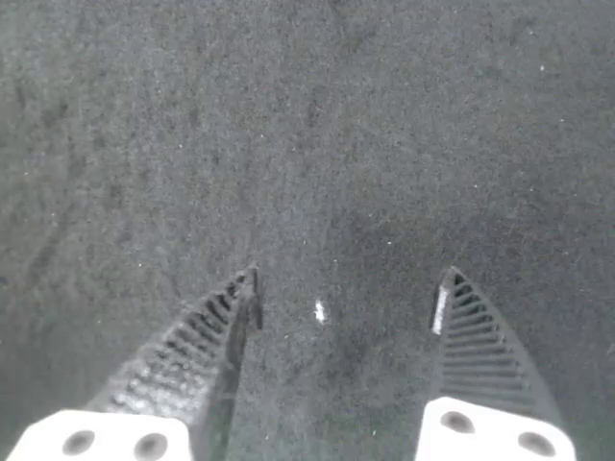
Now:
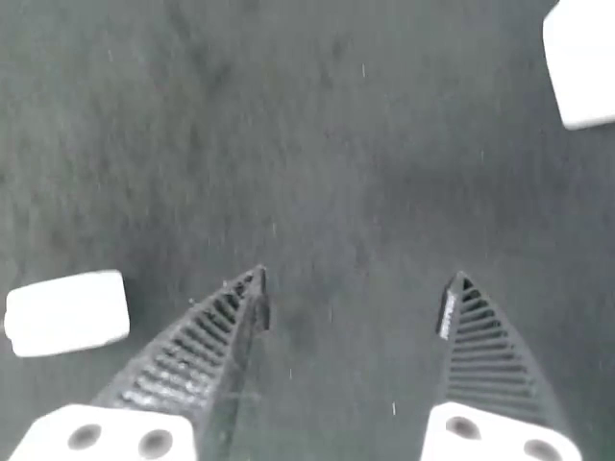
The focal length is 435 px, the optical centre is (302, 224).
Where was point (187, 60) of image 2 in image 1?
[330, 15]
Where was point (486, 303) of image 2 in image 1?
on the gripper
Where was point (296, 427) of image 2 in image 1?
out of view
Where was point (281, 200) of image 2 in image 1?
[410, 212]
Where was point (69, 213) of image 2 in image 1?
[142, 167]
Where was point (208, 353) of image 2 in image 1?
on the gripper
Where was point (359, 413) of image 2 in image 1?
out of view
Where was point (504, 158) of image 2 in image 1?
out of view
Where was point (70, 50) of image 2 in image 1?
out of view
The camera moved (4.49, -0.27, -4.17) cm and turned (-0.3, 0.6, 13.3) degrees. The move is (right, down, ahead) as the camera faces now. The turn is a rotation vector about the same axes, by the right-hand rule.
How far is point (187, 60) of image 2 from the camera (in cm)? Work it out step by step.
In image 1: (330, 15)
Lens distortion: small
With the camera's turn undone = (330, 15) rotated by (0.3, -0.6, -13.3) degrees = (276, 12)
Parallax in x = 276 - 187 = 89 px
Pixels from centre = 276 - 302 = -26 px
Depth = (focal length × move right - pixels from centre × move ahead) / parallax = (435 × 4.49 - (-26) × (-4.17)) / 89 = (1953.15 - 108.42) / 89 = 1844.73 / 89 = 20.7 cm
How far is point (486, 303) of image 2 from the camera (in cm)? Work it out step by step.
In image 1: it moves with the camera, so can't triangulate
Estimated depth ≈ 11.0 cm
